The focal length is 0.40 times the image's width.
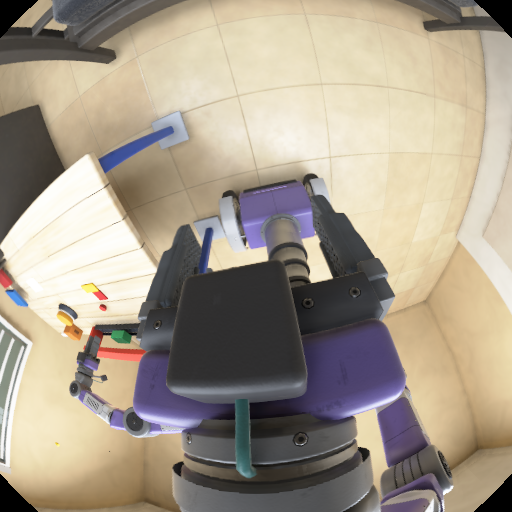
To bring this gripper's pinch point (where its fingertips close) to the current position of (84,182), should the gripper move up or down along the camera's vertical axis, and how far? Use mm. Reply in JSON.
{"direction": "up", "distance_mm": 156}

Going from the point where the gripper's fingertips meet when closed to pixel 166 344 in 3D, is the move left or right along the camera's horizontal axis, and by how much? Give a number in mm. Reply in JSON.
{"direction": "left", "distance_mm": 31}

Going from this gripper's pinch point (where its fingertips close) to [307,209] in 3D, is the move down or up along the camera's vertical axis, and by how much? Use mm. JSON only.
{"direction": "up", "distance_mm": 189}

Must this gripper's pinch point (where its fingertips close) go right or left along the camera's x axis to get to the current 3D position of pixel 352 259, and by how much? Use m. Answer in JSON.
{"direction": "right", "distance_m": 0.050}

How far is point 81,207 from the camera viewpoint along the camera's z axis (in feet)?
1.28

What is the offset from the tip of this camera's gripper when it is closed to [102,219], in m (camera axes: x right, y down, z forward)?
(-0.407, -0.072, 0.270)

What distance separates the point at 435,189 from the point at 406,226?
0.44 m

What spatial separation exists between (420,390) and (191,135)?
3486 mm

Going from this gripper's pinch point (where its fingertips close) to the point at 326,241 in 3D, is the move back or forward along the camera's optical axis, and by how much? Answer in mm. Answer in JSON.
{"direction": "back", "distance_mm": 30}

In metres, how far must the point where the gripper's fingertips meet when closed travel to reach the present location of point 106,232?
0.51

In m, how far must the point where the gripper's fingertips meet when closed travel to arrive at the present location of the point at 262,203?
0.83

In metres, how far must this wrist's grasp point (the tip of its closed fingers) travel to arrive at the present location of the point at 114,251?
0.54

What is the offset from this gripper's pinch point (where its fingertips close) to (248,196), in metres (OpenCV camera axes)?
(-0.035, -0.277, 0.843)

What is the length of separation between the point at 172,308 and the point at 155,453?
11.223 ft

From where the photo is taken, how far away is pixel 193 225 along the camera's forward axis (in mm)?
1338

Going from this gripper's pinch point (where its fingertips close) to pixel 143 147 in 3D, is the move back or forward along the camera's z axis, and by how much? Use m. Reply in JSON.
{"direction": "forward", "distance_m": 0.438}

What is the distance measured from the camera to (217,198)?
1217mm

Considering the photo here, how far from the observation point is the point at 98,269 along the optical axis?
0.55 m

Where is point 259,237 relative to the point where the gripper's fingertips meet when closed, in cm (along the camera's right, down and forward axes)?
(2.0, -6.5, 82.5)

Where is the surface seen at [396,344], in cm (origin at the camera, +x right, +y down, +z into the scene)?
(195.0, 122.8, 214.8)
